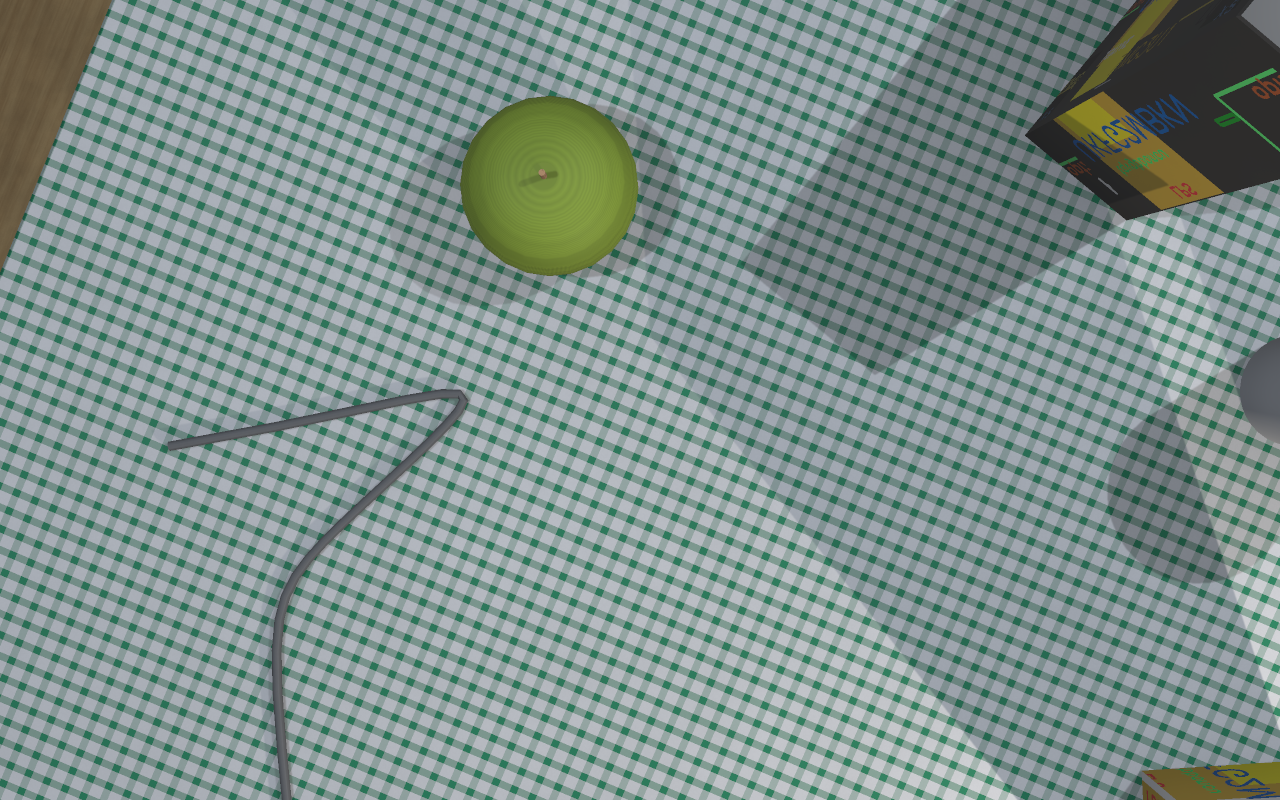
**Question:** I'd like the distance from the camera to the spot at (277,715).
[a] 22.8 inches [b] 7.8 inches [c] 11.2 inches [d] 16.0 inches
**Answer:** a

**Question:** Between the spot at (1028,157) and the spot at (1170,106), which is at greater depth?
[a] the spot at (1028,157) [b] the spot at (1170,106)
**Answer:** a

**Question:** depth from camera for the spot at (58,287)
[a] 12.8 inches [b] 22.7 inches
**Answer:** b

**Question:** Measure the straight-line distance from the spot at (855,190) to the spot at (491,784).
[a] 3.5 inches [b] 12.1 inches [c] 8.0 inches [d] 5.3 inches
**Answer:** b

**Question:** The spot at (855,190) — depth?
[a] 13.6 inches [b] 62.6 inches [c] 37.6 inches [d] 22.6 inches
**Answer:** d

**Question:** Work out how far the spot at (429,498) is from the camera's viewpoint.
[a] 67.3 inches [b] 22.8 inches [c] 39.2 inches
**Answer:** b

